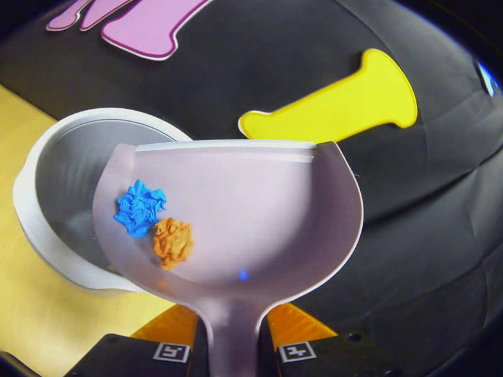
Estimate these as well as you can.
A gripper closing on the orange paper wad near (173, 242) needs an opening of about 1.3 inches.
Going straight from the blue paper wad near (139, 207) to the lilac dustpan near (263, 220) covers 4.0 inches.
